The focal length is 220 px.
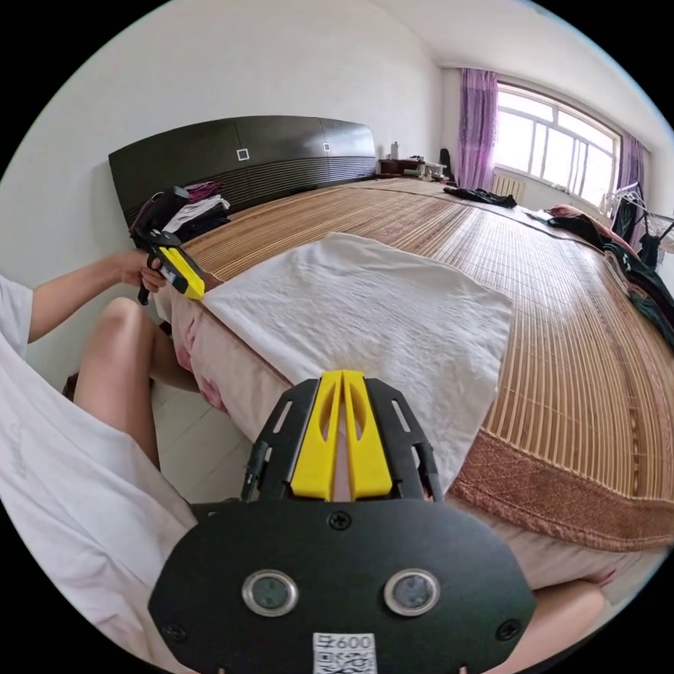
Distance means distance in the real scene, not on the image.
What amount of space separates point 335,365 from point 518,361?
0.255m

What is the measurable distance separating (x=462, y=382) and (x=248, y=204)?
5.756 ft

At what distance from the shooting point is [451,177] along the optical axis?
3.505 metres

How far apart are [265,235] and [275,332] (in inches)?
19.91

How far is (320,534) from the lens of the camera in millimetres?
38

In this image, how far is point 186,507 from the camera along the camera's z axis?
27.3 cm

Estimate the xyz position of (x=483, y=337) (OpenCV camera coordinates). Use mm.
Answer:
(195, -2, 250)

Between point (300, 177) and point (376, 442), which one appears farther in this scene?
point (300, 177)

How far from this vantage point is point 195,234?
31.30 inches

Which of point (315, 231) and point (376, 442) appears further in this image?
point (315, 231)

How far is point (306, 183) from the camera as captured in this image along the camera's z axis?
165.0cm

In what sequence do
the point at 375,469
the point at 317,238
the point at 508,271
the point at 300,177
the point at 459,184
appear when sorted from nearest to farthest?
the point at 375,469, the point at 508,271, the point at 317,238, the point at 300,177, the point at 459,184

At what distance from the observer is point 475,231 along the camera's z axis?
2.048 ft

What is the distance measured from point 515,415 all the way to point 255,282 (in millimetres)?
455

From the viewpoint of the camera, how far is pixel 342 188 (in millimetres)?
1283

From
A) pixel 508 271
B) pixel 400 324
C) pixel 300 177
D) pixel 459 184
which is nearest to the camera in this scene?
pixel 400 324

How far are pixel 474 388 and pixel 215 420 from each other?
1.133 meters

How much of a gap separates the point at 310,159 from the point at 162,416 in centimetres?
225.6

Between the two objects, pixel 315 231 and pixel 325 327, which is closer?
pixel 325 327

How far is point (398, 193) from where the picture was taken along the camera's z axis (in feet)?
3.577

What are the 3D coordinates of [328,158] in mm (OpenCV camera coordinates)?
(-90, -1724, 1690)

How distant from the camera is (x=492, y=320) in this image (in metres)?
0.278

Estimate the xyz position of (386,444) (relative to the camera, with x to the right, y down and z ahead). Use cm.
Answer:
(1.8, 3.8, 7.0)
